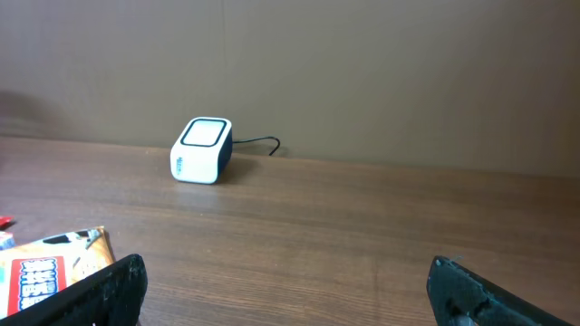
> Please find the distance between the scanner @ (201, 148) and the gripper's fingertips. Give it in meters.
0.450 m
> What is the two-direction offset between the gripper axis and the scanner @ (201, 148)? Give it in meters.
left 0.153 m; down 0.121 m
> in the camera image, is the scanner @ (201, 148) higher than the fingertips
yes
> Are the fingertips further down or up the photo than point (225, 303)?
up
